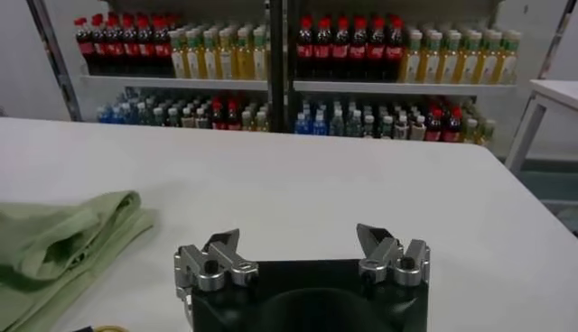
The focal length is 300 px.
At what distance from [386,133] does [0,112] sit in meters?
2.718

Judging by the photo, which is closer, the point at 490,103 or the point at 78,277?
the point at 78,277

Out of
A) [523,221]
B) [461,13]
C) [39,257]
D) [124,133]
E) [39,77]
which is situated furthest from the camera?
[39,77]

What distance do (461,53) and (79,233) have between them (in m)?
1.308

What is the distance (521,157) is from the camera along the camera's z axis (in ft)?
3.613

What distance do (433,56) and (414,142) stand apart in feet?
2.502

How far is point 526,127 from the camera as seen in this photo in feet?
3.431

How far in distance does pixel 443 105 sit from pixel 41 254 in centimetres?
142.6

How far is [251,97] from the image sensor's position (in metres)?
1.512

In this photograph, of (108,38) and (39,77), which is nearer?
(108,38)

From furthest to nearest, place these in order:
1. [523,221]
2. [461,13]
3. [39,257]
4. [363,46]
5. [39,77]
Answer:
[39,77]
[461,13]
[363,46]
[523,221]
[39,257]

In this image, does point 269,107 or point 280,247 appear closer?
point 280,247

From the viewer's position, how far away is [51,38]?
1.270 metres

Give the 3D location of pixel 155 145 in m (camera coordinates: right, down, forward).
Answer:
(-0.260, -0.046, 0.569)

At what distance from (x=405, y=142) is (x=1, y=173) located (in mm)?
698

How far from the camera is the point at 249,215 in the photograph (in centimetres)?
39.2

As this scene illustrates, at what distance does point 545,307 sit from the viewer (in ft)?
0.911

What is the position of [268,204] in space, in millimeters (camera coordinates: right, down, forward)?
(-33, 48, 413)

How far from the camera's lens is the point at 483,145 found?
1277 mm

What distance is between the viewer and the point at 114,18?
4.380 feet

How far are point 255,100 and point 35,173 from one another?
3.634 feet

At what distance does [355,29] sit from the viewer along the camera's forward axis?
117.2 centimetres

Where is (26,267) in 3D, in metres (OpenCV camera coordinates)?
(-0.259, 0.095, 0.290)
